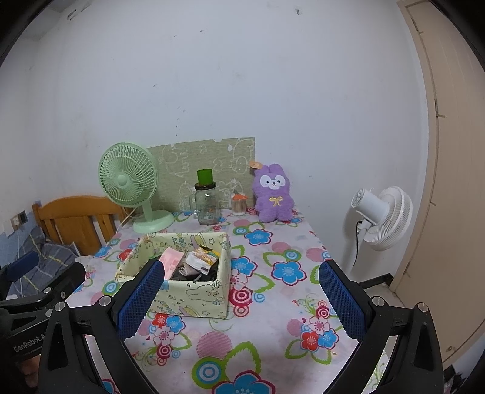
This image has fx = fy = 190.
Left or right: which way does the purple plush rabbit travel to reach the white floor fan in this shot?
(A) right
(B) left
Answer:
A
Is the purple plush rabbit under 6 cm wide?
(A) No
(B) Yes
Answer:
A
